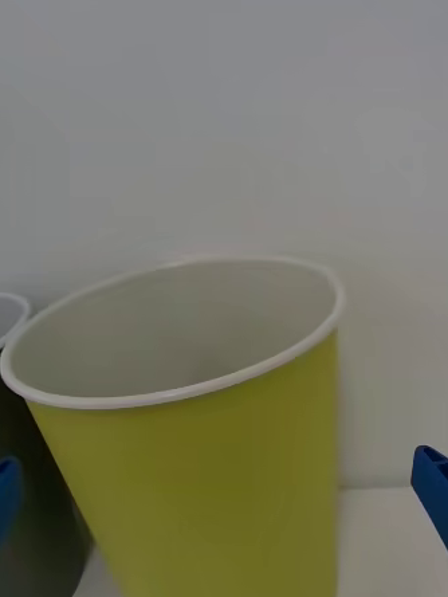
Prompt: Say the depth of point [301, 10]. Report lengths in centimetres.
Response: 33.7 cm.

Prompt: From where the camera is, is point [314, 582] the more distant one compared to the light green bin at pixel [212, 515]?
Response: Yes.

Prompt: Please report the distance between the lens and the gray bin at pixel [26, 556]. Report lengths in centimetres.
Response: 35.6 cm.

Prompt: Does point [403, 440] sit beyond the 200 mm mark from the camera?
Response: Yes.

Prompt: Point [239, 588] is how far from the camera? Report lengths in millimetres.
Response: 295 mm.

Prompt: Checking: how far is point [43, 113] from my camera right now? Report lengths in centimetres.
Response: 38.1 cm.

